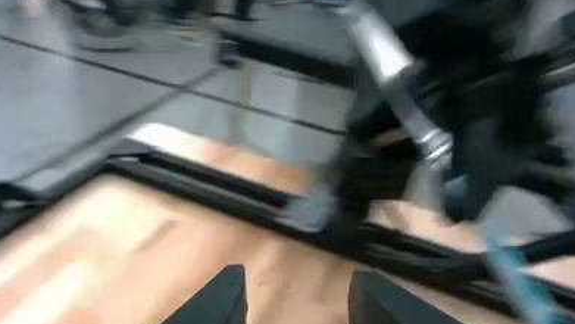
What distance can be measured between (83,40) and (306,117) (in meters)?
1.919

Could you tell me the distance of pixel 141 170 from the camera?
69.2 centimetres

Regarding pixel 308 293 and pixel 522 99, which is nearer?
pixel 522 99

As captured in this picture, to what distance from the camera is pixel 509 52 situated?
0.286 meters

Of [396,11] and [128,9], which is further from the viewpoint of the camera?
[128,9]

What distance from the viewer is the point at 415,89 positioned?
0.303m

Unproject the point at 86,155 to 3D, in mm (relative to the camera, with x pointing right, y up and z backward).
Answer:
(-997, 33, -2301)

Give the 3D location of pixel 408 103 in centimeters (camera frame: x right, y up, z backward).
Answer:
(7.3, 3.5, -30.1)

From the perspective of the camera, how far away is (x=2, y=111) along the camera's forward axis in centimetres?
257.2

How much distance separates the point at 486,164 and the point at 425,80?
0.226 feet

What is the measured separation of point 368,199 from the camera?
0.589 metres

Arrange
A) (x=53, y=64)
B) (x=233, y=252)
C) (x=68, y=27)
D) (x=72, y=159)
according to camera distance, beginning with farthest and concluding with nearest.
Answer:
(x=68, y=27) → (x=53, y=64) → (x=72, y=159) → (x=233, y=252)

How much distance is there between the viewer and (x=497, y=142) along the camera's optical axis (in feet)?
0.897

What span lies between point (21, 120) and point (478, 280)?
258.5 centimetres

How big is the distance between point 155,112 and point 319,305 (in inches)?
97.03

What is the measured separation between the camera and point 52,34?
12.165 feet

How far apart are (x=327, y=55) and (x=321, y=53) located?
0.011m

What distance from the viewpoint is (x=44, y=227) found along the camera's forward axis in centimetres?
56.8

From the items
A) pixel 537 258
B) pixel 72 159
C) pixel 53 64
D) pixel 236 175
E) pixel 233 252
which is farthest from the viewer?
pixel 53 64

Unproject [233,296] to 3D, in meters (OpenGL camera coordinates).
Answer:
(-0.010, -0.025, -0.085)

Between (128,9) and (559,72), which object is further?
(128,9)

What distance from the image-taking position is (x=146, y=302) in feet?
1.609

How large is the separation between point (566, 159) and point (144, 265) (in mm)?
669
